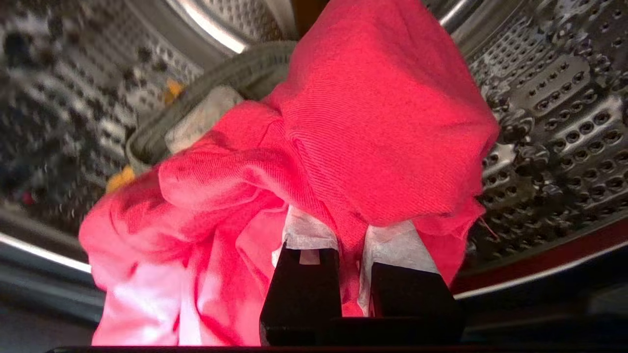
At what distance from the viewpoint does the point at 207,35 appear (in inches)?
19.52

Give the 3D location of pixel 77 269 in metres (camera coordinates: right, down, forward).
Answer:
(-0.152, 0.060, 0.200)

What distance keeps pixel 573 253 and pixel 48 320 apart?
276mm

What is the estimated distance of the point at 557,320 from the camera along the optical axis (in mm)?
128

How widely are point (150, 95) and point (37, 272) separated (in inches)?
10.97

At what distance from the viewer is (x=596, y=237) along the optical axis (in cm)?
13.3

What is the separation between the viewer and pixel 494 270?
0.162 meters

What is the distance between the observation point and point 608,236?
0.423ft

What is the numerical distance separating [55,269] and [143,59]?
1.055ft

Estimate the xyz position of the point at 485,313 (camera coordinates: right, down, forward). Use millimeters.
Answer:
(84, 67, 152)

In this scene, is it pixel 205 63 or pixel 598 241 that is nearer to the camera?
pixel 598 241

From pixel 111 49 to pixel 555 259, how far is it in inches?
18.52

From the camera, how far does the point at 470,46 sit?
0.410m

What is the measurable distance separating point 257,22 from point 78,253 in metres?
0.421

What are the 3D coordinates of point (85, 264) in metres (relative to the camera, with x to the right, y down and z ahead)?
(-0.149, 0.057, 0.203)

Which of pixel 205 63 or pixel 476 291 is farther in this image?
pixel 205 63

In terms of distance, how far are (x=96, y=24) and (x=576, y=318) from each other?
501 mm

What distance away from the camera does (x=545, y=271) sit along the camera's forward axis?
0.455 ft

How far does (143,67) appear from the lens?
417 millimetres

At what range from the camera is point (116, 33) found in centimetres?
39.6
